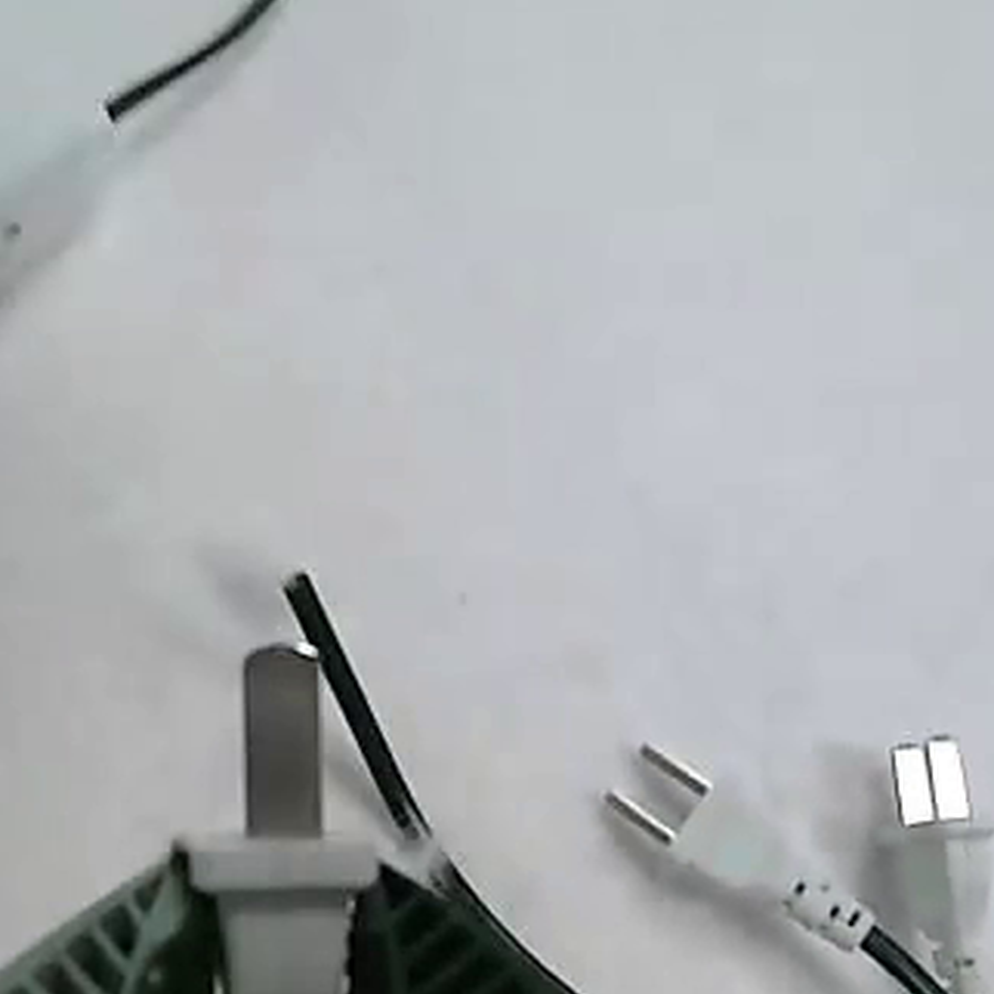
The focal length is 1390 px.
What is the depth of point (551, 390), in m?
0.310
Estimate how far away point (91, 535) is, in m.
0.290
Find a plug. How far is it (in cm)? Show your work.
Location: (726, 841)
Edge pixels: (725, 886), (764, 819)
Apparent size = √((764 − 725)² + (886 − 819)²) = 78 px
True size ≈ 1.6 cm
Depth = focal length × true size ÷ apparent size = 1390 × 1.6 ÷ 78 = 28.5 cm
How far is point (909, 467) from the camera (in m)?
0.313
